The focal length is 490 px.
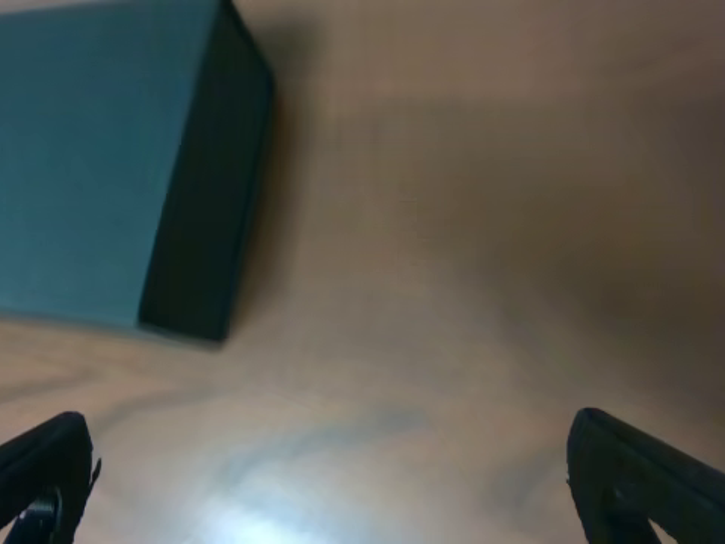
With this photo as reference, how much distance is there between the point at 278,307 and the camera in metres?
0.278

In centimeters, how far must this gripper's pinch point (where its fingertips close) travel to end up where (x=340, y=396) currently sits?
16.6

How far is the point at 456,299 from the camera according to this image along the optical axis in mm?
259

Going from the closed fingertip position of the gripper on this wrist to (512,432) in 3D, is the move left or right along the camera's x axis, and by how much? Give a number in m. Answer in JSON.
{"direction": "right", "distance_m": 0.078}

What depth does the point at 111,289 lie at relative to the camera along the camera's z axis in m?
0.209

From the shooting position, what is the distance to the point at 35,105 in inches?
9.94

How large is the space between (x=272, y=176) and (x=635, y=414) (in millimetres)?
230

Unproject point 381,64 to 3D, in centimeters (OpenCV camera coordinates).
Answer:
(1.1, -13.1, 31.1)

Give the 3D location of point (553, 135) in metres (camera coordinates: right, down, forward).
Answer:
(0.103, -0.074, 0.275)

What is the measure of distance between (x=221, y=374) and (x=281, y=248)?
0.080m

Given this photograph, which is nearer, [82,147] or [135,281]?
[135,281]

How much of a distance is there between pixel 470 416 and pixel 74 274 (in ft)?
0.653

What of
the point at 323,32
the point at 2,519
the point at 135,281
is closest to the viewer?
the point at 2,519

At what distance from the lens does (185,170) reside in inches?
9.02

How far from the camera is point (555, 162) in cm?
27.0

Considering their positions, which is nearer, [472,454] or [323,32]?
[472,454]

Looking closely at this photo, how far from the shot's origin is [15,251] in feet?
0.744

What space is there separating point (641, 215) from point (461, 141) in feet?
0.325

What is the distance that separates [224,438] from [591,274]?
0.684 feet

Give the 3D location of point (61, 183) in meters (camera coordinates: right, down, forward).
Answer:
(-0.151, -0.044, 0.233)

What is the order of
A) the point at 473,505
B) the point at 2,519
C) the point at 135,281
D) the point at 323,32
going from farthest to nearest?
the point at 323,32
the point at 473,505
the point at 135,281
the point at 2,519

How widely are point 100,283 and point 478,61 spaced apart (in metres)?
0.243

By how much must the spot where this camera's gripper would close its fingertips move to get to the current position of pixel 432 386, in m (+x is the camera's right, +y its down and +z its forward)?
(0.043, 0.023, 0.155)

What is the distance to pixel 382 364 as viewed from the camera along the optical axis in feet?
0.845

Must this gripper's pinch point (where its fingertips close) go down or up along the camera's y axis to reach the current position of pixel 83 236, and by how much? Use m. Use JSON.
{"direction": "up", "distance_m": 0.051}

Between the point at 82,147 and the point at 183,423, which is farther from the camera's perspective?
the point at 183,423

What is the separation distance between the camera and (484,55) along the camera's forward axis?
0.975 feet
